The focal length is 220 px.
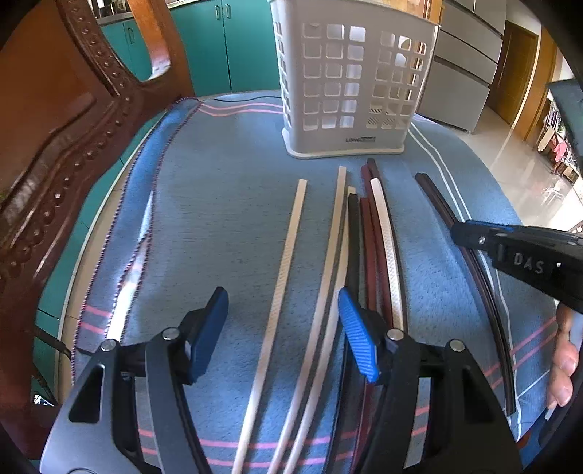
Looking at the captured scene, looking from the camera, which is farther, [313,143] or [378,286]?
[313,143]

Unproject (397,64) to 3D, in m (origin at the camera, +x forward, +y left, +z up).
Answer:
(0.127, -0.097, 0.142)

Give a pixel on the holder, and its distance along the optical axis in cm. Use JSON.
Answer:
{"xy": [353, 80], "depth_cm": 14.3}

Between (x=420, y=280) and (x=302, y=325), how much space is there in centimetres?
8.6

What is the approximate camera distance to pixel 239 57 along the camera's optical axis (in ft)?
3.402

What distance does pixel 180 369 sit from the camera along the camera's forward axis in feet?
0.197

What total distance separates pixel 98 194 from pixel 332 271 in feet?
3.195

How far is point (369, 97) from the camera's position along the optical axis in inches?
6.22

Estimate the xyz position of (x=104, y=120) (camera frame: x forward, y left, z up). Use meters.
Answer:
(0.112, 0.132, 0.086)

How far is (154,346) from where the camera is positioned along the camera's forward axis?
64 millimetres

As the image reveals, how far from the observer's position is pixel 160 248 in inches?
5.73

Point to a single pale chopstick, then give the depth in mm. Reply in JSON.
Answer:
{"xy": [288, 255], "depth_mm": 147}

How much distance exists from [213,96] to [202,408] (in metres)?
1.624

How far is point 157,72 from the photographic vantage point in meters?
0.171

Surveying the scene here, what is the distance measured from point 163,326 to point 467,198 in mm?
282

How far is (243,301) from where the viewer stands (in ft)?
0.426

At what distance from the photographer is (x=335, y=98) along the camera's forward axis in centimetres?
15.8

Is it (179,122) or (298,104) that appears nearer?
(298,104)
